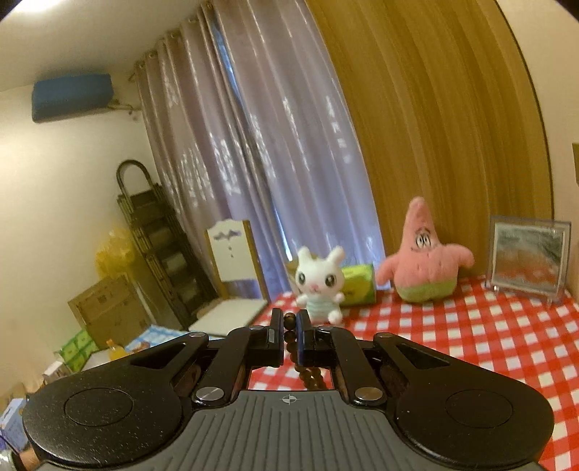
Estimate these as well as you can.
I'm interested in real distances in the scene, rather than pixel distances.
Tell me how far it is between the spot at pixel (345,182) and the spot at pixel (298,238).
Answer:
48.8 cm.
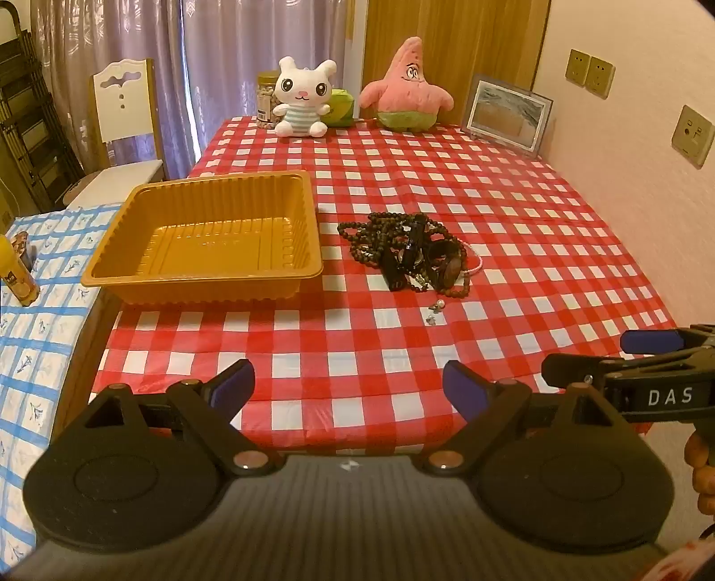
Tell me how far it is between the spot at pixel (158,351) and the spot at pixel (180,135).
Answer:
167.5 cm.
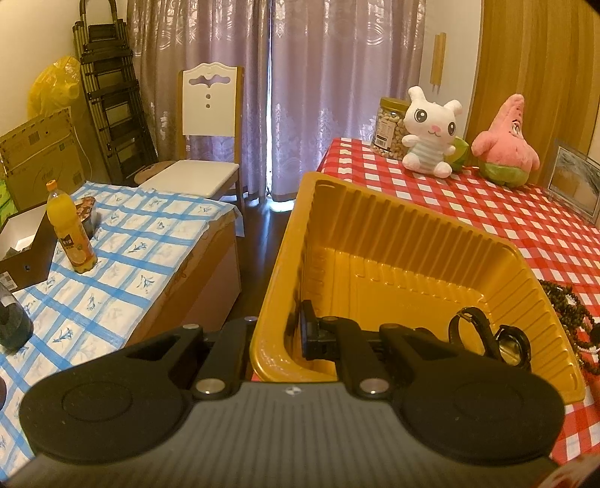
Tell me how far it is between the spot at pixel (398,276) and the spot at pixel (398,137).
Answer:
42.2 cm.
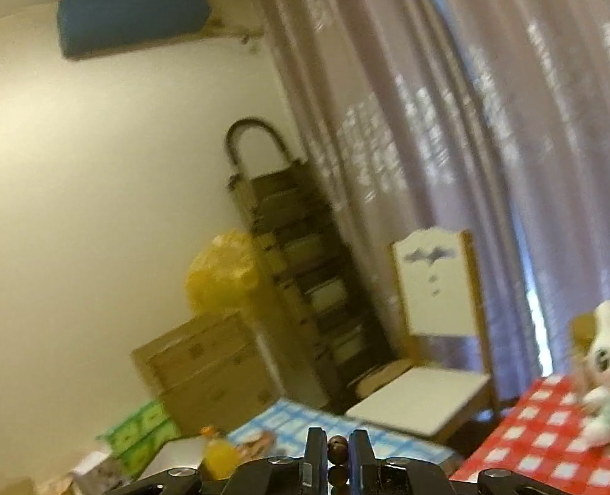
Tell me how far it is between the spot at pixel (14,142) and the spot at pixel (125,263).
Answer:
79.5 cm.
